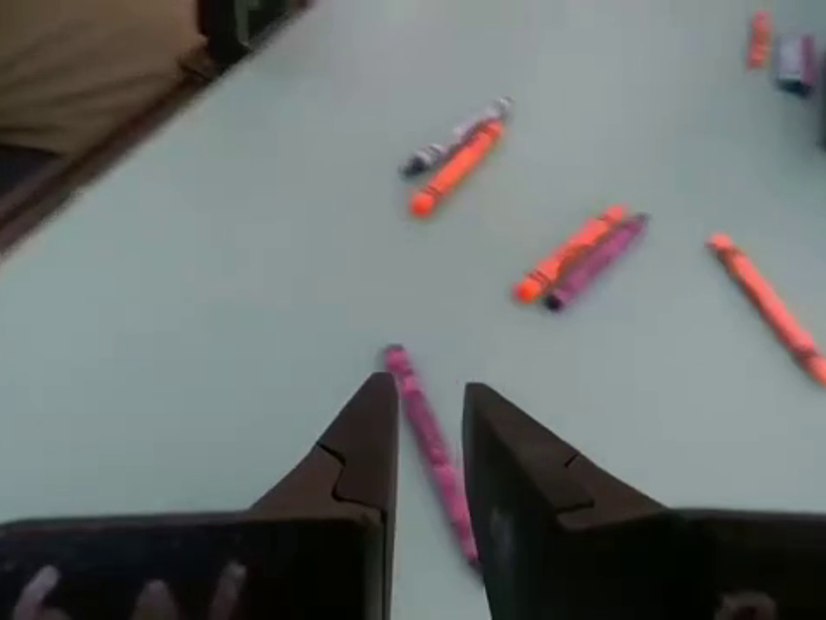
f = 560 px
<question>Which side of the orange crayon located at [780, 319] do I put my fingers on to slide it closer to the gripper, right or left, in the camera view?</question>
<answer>Right.</answer>
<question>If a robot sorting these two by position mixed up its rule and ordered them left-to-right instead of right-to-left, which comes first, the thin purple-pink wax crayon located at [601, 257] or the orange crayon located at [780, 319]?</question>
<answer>The thin purple-pink wax crayon.</answer>
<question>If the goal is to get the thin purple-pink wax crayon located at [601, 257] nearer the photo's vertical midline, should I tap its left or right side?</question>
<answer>Right.</answer>
